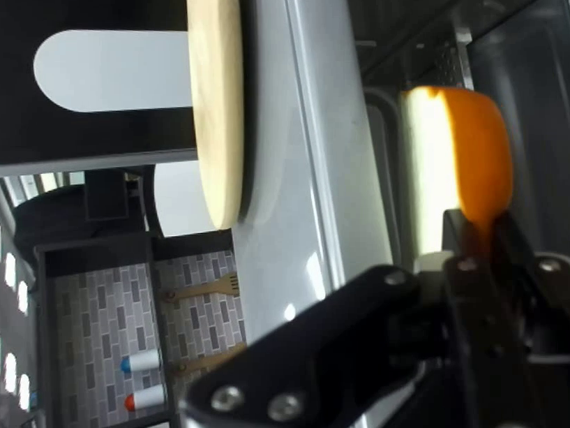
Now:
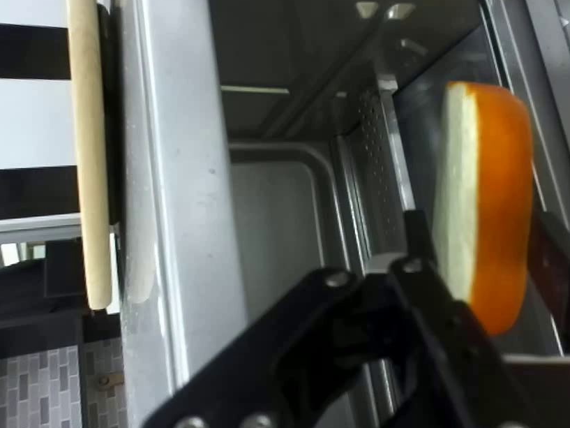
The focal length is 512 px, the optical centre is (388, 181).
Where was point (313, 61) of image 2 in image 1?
[403, 18]
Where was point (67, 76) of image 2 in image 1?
[179, 27]
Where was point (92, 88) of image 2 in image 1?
[236, 46]
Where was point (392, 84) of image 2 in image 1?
[467, 37]
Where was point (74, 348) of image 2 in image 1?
[142, 266]
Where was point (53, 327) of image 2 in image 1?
[124, 247]
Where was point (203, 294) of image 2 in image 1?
[352, 219]
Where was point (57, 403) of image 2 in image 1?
[131, 313]
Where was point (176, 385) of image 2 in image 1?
[333, 285]
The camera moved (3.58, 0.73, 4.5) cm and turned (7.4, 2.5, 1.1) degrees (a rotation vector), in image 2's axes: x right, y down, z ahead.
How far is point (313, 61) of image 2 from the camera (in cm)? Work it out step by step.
Same point in image 1: (403, 18)
Lens distortion: small
With the camera's turn undone = (403, 18) rotated by (-7.4, -2.5, -1.1) degrees = (378, 88)
Parallax in x = 378 - 313 = 65 px
Pixels from centre = 378 - 388 = -10 px
Depth = (focal length · move right - pixels from centre · move ahead) / parallax = (512 · 3.58 - (-10) · 4.5) / 65 = (1832.96 - (-45)) / 65 = 1877.96 / 65 = 28.9 cm
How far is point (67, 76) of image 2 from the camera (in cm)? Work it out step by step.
Same point in image 1: (179, 27)
Lens distortion: small
With the camera's turn undone = (179, 27) rotated by (-7.4, -2.5, -1.1) degrees = (157, 99)
Parallax in x = 157 - 67 = 90 px
Pixels from centre = 157 - 388 = -231 px
Depth = (focal length · move right - pixels from centre · move ahead) / parallax = (512 · 3.58 - (-231) · 4.5) / 90 = (1832.96 - (-1039.5)) / 90 = 2872.46 / 90 = 31.9 cm
